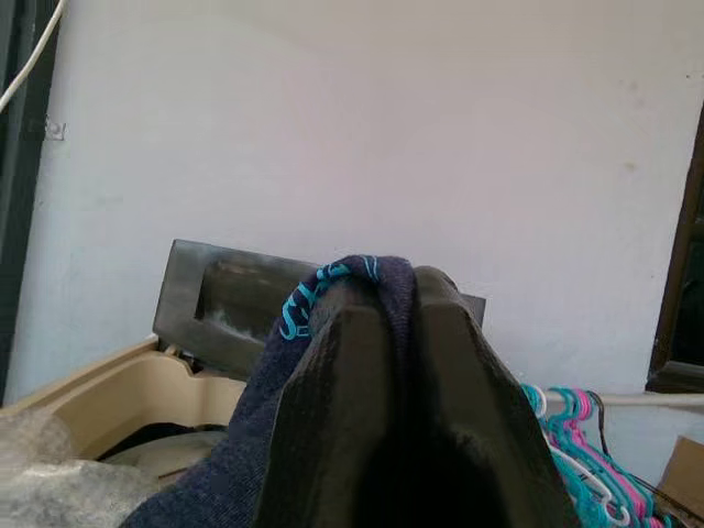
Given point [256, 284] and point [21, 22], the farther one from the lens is point [21, 22].
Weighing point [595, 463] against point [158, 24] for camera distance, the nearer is point [595, 463].
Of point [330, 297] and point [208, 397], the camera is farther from point [208, 397].
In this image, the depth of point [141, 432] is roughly 606mm.
